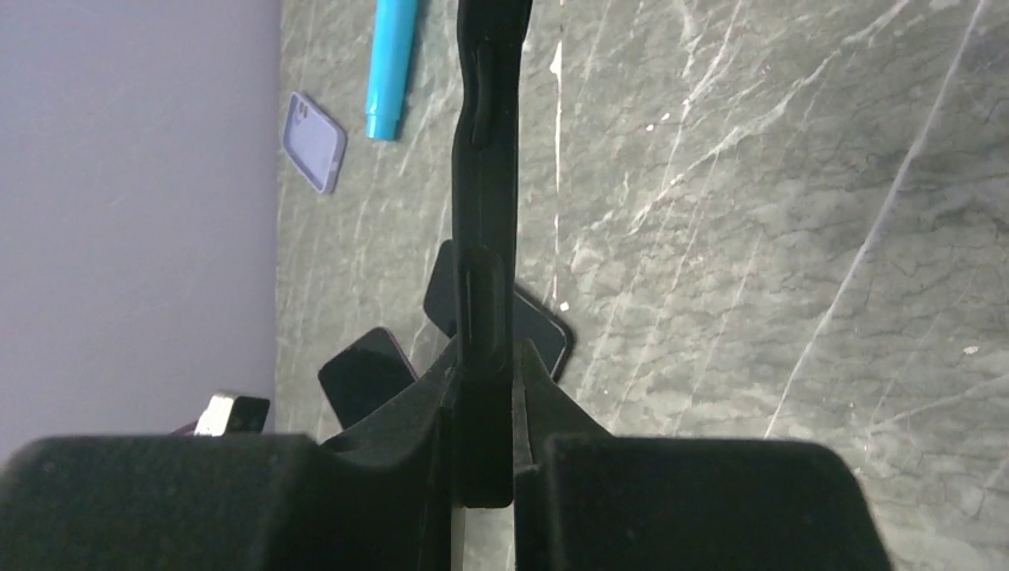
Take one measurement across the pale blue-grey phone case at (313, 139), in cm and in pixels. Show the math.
Real size ≈ 8.6 cm
Opposite edges: (305, 180), (321, 107)
Size in pixels = √((321 − 305)² + (180 − 107)²) = 75 px
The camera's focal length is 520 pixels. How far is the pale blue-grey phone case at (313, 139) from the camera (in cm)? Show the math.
Distance = focal length × real size / size in pixels = 520 × 8.6 / 75 = 59.6 cm
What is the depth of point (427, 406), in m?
0.092
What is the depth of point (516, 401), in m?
0.097
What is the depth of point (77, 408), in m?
0.595
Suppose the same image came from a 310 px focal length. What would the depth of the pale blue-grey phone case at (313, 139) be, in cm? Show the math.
Distance = focal length × real size / size in pixels = 310 × 8.6 / 75 = 35.5 cm
